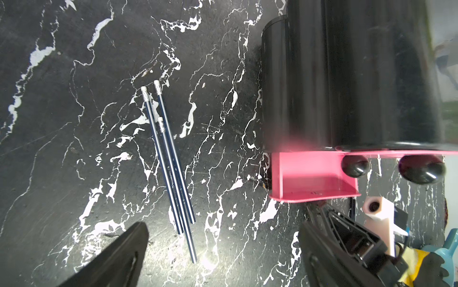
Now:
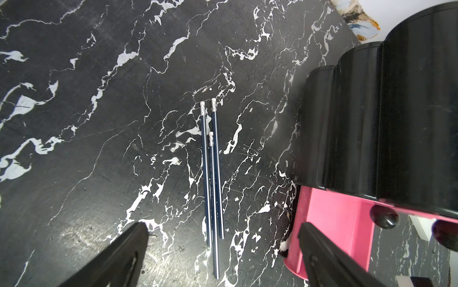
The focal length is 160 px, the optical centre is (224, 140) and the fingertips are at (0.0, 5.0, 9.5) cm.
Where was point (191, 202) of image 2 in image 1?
[151, 194]
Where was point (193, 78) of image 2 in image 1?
[128, 63]
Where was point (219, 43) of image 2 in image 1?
[152, 18]
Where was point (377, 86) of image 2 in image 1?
[323, 25]
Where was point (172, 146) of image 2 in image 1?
[118, 141]
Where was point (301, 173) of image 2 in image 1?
[266, 140]
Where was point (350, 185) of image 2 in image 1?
[309, 140]
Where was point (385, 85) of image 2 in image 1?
[330, 21]
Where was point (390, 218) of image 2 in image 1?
[360, 166]
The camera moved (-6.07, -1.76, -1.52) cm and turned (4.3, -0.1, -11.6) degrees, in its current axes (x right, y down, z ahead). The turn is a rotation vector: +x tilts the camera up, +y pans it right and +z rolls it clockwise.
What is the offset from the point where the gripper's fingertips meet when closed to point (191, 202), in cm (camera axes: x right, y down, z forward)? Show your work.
Match in image 1: (151, 194)
Lens distortion: small
With the camera's turn undone = (151, 194) rotated by (-4.3, 0.1, 11.6) degrees = (139, 191)
Disparity in x = 139 - 191 = -52 px
Pixels from centre = 139 - 224 = -85 px
Depth = (focal length * move right - pixels from centre * move ahead) / disparity = (160 * (-6.07) - (-85) * (-1.52)) / (-52) = (-971.2 - 129.2) / (-52) = -1100.4 / (-52) = 21.2 cm
Right of the camera: about -4.4 cm
Down from the camera: about 7.6 cm
Offset = (right, down, depth) - fingertips = (-4.4, 7.6, 21.2) - (0.0, 5.0, 9.5) = (-4.4, 2.6, 11.7) cm
If I closed now, would that point be between the fingertips? no
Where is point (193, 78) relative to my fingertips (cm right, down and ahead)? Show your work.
Match in image 1: (128, 63)
Lens distortion: small
With the camera's turn undone = (128, 63) rotated by (-4.3, 0.1, 11.6) degrees = (147, 61)
Disparity in x = 147 - 193 = -46 px
Pixels from centre = 147 - 224 = -77 px
Depth = (focal length * move right - pixels from centre * move ahead) / disparity = (160 * (-6.07) - (-77) * (-1.52)) / (-46) = (-971.2 - 117.04) / (-46) = -1088.24 / (-46) = 23.7 cm
Right of the camera: about -4.5 cm
Down from the camera: about -8.6 cm
Offset = (right, down, depth) - fingertips = (-4.5, -8.6, 23.7) - (0.0, 5.0, 9.5) = (-4.5, -13.6, 14.2) cm
If I closed now, would that point be between the fingertips? no
